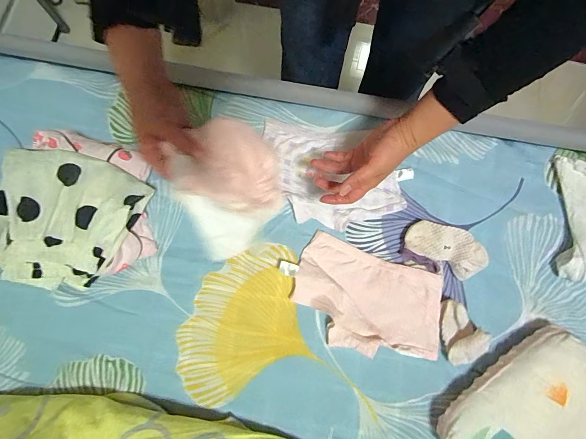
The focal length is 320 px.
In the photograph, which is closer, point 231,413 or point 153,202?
point 231,413

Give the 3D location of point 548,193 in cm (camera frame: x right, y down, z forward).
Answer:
(43.3, -4.4, 53.9)

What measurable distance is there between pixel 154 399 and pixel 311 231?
14.30 inches

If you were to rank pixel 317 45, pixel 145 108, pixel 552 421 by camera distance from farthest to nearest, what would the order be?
pixel 317 45, pixel 552 421, pixel 145 108

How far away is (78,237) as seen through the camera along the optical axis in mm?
459

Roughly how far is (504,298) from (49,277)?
70.4cm

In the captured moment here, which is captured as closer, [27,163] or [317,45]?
[27,163]

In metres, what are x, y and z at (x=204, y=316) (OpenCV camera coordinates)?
(-0.144, 0.159, 0.518)

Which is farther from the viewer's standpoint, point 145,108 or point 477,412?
point 477,412

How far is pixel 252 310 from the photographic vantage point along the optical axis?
52.2cm

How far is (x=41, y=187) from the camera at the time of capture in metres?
0.47

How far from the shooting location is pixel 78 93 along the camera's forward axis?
59.7cm

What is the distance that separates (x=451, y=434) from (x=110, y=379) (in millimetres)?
511

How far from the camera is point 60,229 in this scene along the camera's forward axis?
0.45m

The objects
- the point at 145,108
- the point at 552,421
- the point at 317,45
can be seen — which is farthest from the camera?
the point at 317,45

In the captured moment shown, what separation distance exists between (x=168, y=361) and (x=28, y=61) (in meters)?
0.60

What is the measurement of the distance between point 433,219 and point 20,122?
2.469 ft

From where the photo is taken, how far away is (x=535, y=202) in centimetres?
53.7

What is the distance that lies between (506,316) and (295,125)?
1.563ft

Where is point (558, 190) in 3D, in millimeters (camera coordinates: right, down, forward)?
(446, -48, 533)

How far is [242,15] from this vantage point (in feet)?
3.78

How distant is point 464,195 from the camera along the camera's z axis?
0.55m

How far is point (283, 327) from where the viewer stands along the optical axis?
0.52 metres
